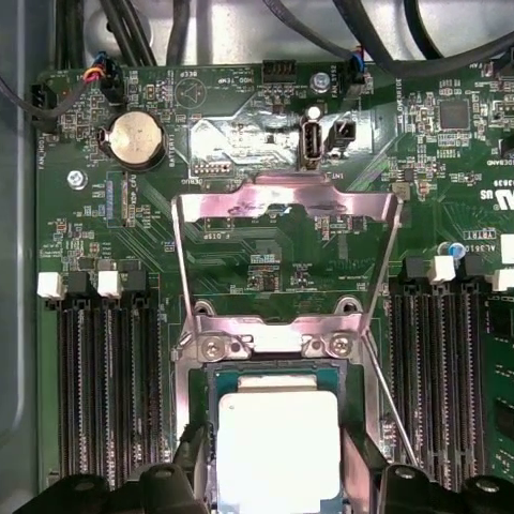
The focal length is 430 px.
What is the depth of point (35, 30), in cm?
16.8
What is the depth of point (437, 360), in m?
0.159
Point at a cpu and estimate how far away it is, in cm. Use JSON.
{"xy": [278, 434], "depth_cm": 14.4}
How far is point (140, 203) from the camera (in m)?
0.164
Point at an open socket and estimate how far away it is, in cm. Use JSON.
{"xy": [199, 375], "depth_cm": 16.0}
